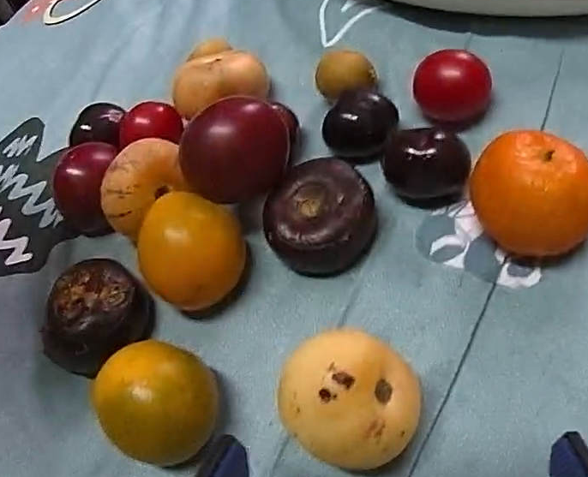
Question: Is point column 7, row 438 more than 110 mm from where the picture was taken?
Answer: yes

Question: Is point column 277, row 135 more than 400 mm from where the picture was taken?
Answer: no

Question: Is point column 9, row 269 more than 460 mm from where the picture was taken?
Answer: no

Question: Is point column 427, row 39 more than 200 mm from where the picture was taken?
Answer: yes

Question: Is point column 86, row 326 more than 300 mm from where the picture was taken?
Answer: no

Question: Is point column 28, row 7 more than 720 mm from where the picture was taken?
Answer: no

